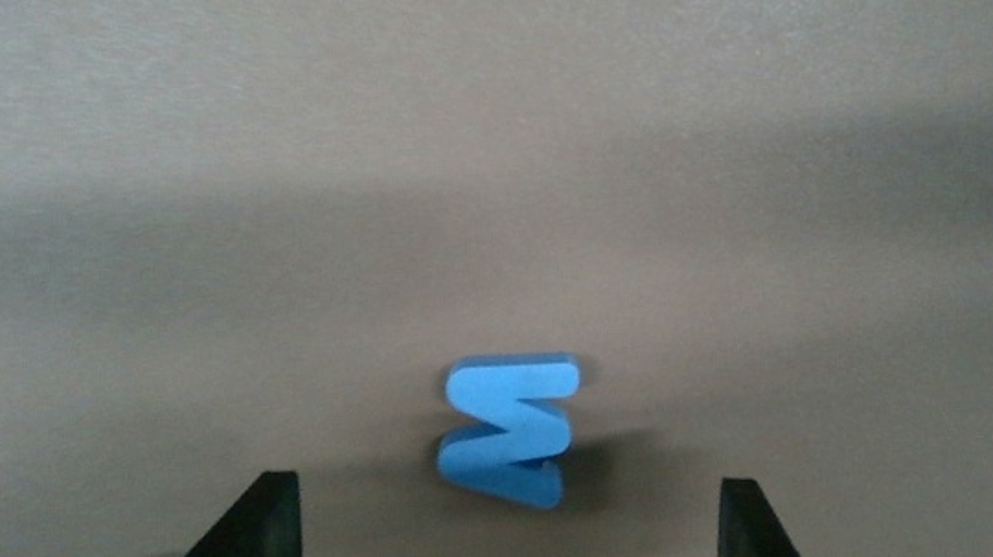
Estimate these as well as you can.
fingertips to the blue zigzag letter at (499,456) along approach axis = 0.4in.
